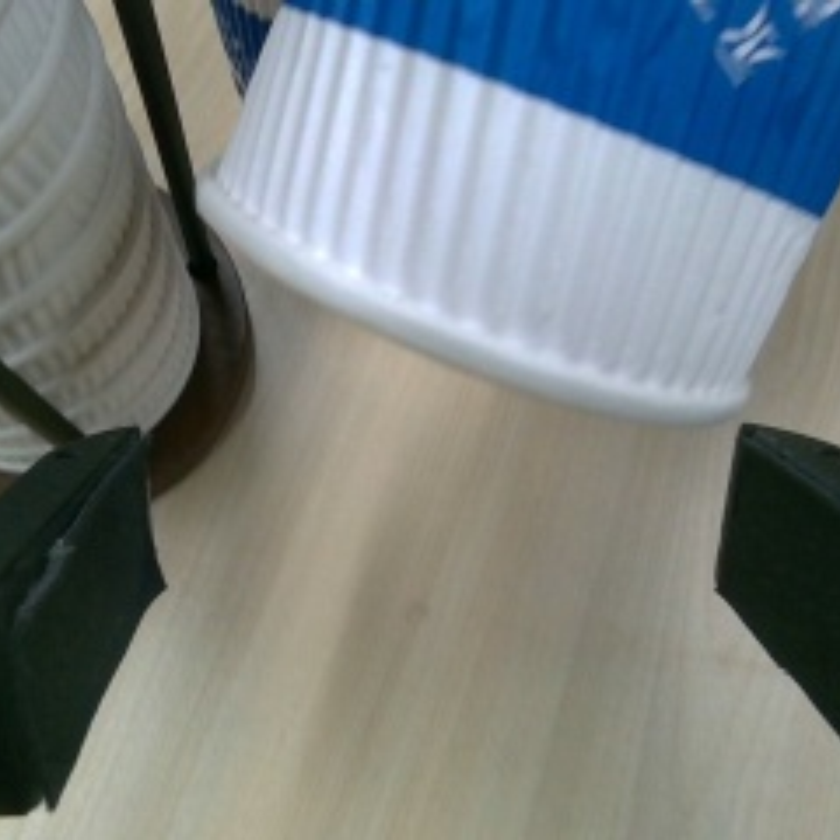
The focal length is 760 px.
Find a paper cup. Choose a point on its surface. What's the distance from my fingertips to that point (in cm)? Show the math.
Where the fingertips would meet: at (430, 470), depth ≈ 11.4 cm
Paper cup: at (530, 176), depth ≈ 6.8 cm
Ahead = object depth − fingertip depth = 6.8 − 11.4 = -4.6 cm
Right of the fingertips ≈ 0.5 cm
Down from the fingertips ≈ -2.9 cm
Distance = √(ahead² + right² + down²) = √((-4.6)² + 0.5² + (-2.9)²) = 5.5 cm
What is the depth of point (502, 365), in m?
0.073
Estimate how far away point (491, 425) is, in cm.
22.0
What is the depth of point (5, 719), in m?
0.066
